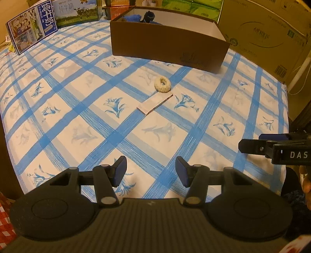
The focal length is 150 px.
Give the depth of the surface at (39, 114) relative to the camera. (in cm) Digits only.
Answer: 28.1
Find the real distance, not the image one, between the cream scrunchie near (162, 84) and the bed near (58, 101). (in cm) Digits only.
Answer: 26.6
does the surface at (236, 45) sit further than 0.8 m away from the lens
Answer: No.
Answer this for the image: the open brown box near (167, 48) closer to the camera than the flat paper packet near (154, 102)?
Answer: No.
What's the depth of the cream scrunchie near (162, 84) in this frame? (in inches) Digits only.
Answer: 13.8
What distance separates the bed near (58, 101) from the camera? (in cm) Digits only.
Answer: 30.5
